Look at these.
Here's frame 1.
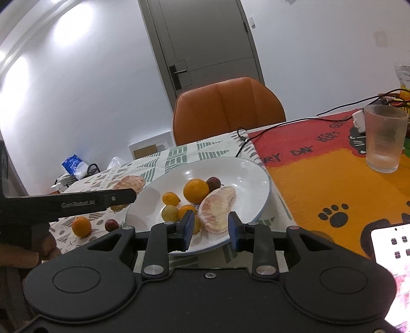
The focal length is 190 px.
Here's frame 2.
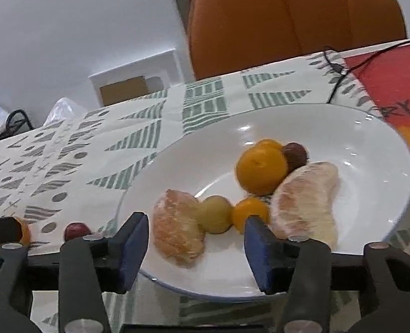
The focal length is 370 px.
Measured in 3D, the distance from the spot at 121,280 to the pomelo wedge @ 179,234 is 5.9 in.
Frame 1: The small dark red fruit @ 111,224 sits 10.8 in from the camera.
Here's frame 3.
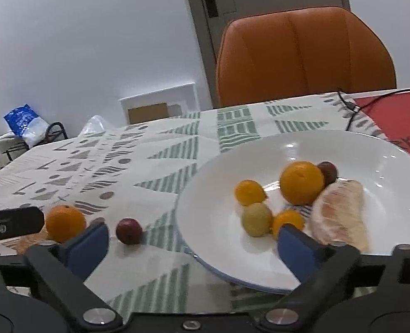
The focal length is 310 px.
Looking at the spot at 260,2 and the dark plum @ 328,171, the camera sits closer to the dark plum @ 328,171.
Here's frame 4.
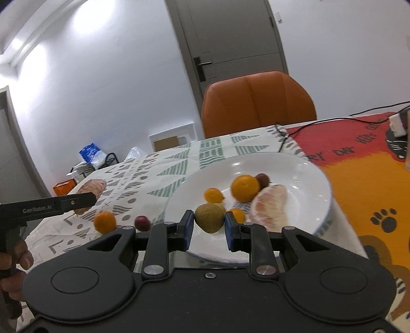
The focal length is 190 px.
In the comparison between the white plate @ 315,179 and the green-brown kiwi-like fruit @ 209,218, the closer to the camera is the green-brown kiwi-like fruit.
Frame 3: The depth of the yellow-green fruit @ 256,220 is 9.2 in.
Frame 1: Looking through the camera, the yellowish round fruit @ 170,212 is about 10.0 in away.
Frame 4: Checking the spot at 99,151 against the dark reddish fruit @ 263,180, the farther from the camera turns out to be the spot at 99,151.
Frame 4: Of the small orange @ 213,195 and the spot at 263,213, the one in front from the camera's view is the spot at 263,213.
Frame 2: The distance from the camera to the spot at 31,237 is 12.9 in.
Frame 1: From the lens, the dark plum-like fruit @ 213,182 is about 11.3 in away.
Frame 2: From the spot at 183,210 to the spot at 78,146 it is 10.7 in.
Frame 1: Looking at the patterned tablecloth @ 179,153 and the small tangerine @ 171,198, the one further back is the patterned tablecloth.
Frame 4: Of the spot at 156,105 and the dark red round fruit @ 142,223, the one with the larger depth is the spot at 156,105.
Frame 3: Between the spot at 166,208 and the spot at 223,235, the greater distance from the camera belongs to the spot at 166,208.
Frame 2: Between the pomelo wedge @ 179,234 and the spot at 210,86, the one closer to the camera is the pomelo wedge @ 179,234.
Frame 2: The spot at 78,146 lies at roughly 18.9 in from the camera.
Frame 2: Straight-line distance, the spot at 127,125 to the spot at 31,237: 8.4 in.
